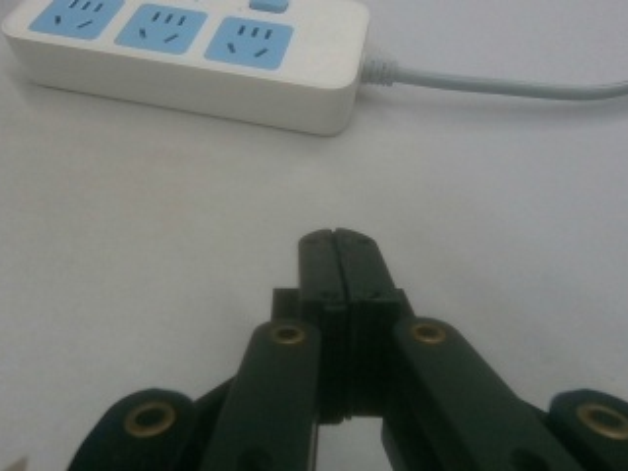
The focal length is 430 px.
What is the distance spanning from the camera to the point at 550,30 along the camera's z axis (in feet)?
0.864

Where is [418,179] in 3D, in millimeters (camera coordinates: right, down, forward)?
(47, -25, 194)

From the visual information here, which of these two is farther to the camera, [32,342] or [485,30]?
[485,30]

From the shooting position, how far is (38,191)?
17.5 centimetres

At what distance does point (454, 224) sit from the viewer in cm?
18.3

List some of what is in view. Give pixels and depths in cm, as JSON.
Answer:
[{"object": "strip", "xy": [187, 52], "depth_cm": 18.5}]

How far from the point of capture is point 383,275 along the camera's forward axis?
90mm

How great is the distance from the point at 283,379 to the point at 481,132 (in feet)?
0.617

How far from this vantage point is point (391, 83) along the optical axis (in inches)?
8.17

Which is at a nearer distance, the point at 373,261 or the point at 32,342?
the point at 373,261

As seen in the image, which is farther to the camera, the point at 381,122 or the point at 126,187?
the point at 381,122

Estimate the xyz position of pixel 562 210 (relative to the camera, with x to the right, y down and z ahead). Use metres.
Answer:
(0.108, -0.011, 0.191)

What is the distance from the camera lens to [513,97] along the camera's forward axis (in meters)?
0.228

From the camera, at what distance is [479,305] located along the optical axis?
164 millimetres

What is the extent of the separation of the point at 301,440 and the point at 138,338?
0.374 ft

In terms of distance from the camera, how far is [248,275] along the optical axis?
163mm

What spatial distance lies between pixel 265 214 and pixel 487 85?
0.127m

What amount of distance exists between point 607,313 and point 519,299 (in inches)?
1.31
